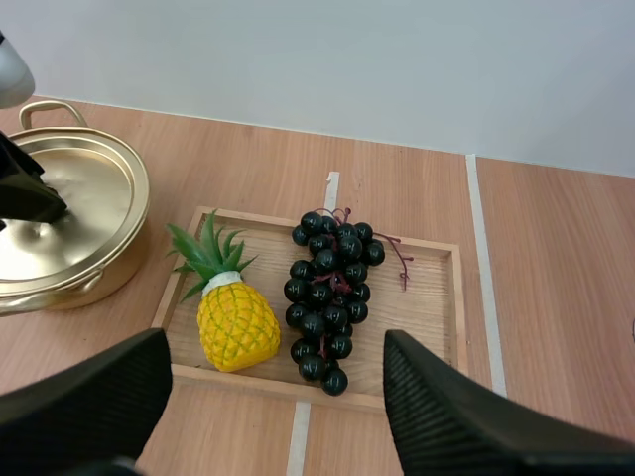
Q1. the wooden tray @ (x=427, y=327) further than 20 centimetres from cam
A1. Yes

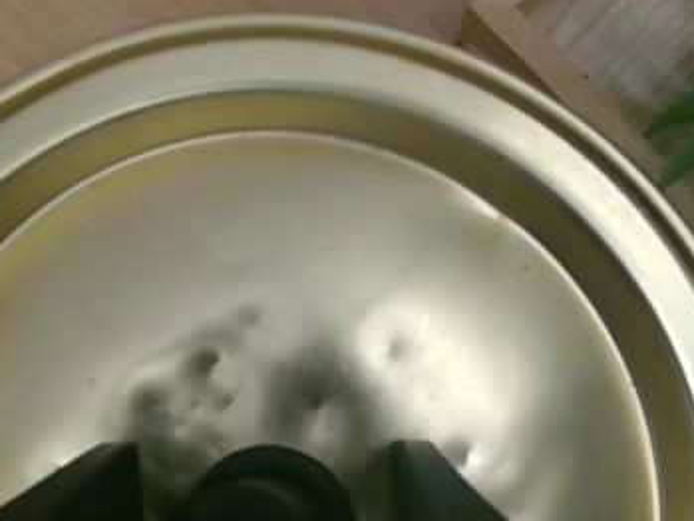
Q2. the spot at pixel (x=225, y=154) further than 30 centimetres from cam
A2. No

